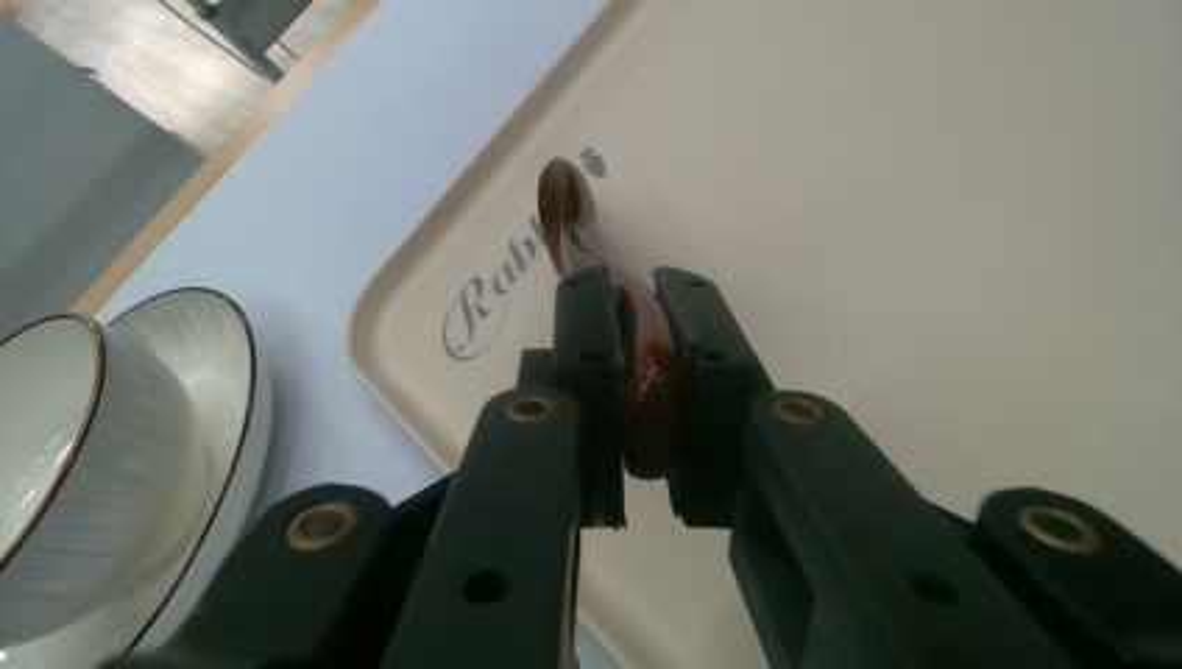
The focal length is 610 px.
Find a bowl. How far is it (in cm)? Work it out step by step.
Pixel: (104, 466)
Opposite edges: (103, 327), (103, 600)
Size in pixels = 600 - 327 = 273 px
Actual size ≈ 9.1 cm
Distance = focal length × actual size / size in pixels = 610 × 9.1 / 273 = 20.3 cm
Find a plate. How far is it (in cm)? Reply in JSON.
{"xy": [185, 324], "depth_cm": 28.5}
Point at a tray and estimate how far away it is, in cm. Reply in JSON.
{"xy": [901, 163], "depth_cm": 19.0}
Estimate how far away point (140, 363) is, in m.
0.214
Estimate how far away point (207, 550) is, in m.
0.201
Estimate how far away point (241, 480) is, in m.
0.212
